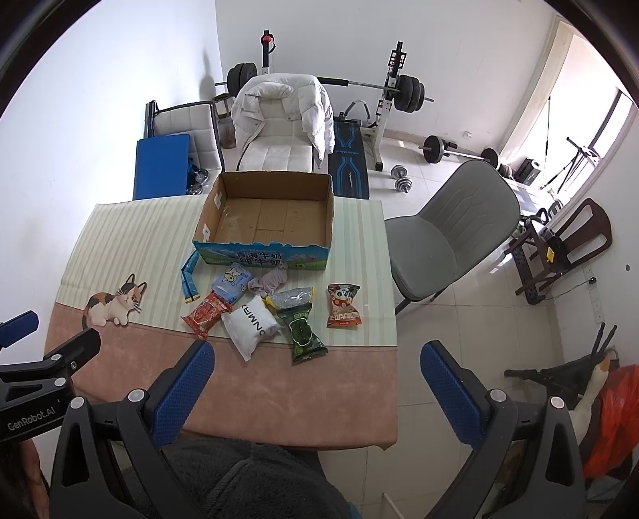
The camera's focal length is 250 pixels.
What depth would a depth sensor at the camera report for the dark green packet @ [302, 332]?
The dark green packet @ [302, 332] sits about 0.515 metres away.
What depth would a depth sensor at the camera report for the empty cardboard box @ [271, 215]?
The empty cardboard box @ [271, 215] sits about 0.706 metres away.
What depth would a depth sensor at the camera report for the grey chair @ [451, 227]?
The grey chair @ [451, 227] sits about 1.028 metres away.
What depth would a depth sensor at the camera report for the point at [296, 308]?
The point at [296, 308] sits about 0.546 metres away.
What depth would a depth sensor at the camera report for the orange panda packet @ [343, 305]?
The orange panda packet @ [343, 305] sits about 0.561 metres away.
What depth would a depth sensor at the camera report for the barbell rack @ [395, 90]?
The barbell rack @ [395, 90] sits about 1.489 metres away.
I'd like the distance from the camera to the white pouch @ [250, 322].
It's about 0.500 metres away.
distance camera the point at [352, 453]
Depth: 0.916 metres.
